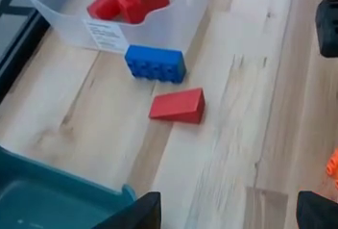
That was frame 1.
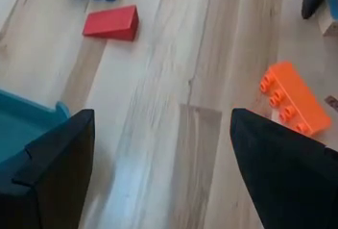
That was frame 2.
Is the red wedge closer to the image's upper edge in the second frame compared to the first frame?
Yes.
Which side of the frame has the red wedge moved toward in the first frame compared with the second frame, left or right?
Right.
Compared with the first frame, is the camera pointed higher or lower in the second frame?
Lower.
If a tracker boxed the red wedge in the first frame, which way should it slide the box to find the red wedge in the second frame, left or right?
Left.
